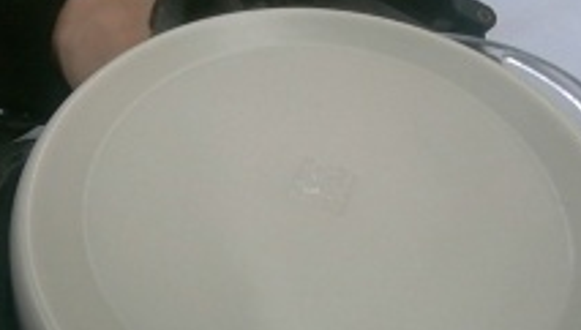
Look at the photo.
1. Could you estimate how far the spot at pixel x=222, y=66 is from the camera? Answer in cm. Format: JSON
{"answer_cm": 8.9}
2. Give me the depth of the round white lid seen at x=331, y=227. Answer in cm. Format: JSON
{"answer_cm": 7.4}
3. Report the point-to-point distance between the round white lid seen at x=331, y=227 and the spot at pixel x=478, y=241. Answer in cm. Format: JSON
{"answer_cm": 1.8}
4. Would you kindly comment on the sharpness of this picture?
The picture is rather soft and grainy, with little fine detail.
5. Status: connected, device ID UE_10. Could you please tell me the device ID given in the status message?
UE_10
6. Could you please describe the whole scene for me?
A large, round, pale object with a raised rim fills most of the view, and it has a faint mark near its middle. Dark shapes and a patch of what looks like skin are visible behind it at the top left. A curved, clear or shiny edge shows at the right, with a pale background in the top right corner.
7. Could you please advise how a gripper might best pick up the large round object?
Grip it gently by the rim.
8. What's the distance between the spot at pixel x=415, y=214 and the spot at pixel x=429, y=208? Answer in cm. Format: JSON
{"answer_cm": 0.2}
